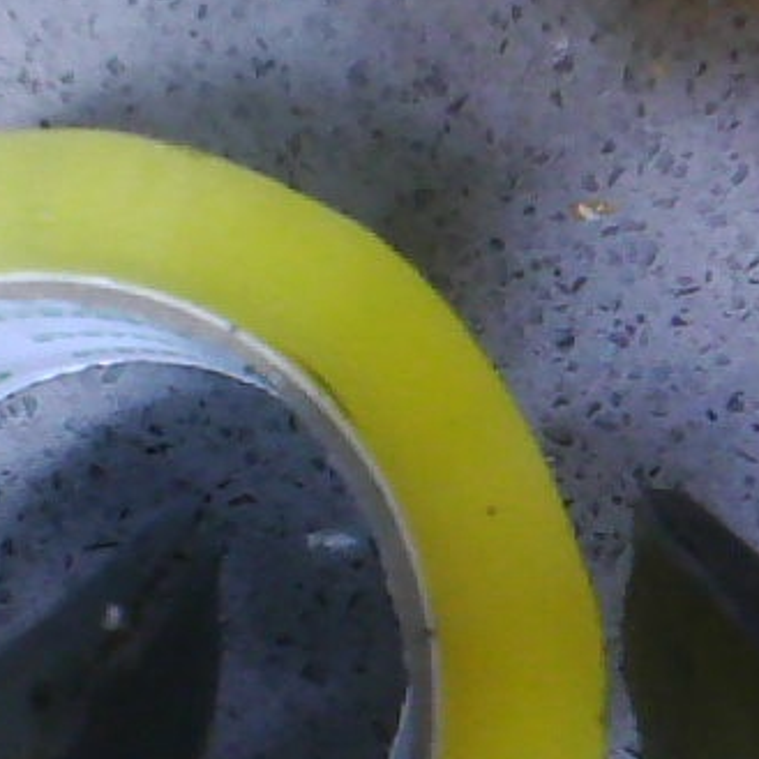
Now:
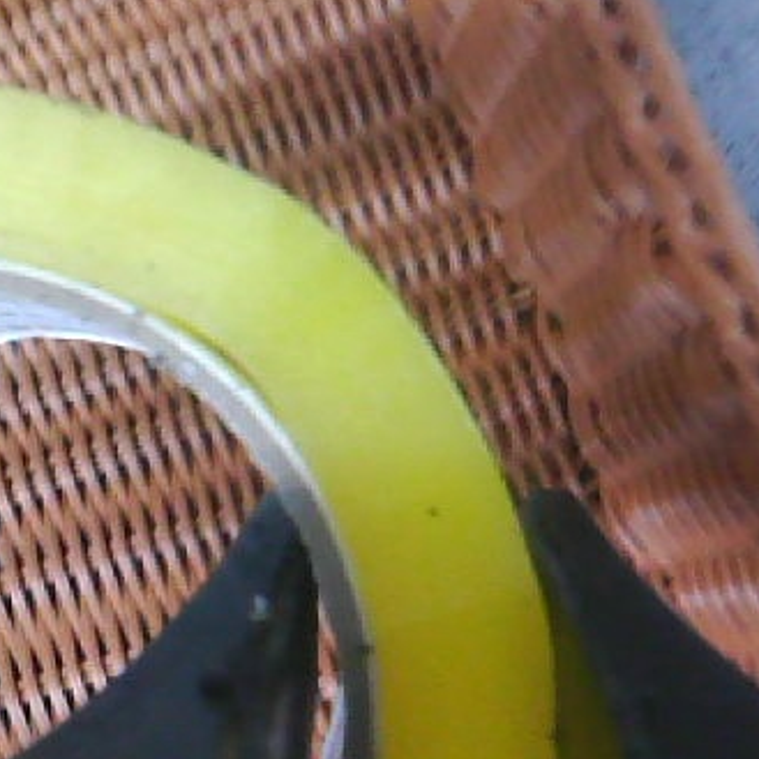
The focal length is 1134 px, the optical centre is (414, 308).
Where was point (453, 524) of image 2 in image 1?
moved
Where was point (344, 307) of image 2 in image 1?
moved
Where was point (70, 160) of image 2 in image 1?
moved
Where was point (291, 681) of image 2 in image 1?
on the gripper
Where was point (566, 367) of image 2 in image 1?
out of view
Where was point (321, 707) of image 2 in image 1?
moved
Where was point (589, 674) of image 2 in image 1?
on the gripper
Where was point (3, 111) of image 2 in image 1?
moved
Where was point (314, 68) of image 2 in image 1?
out of view
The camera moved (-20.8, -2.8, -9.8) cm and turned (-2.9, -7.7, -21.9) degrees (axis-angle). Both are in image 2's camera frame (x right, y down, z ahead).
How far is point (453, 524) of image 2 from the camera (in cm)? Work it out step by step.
Same point in image 1: it moved, so can't triangulate
Depth by eye ~ 9.9 cm
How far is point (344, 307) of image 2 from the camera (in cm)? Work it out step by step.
Same point in image 1: it moved, so can't triangulate
Depth by eye ~ 10.0 cm
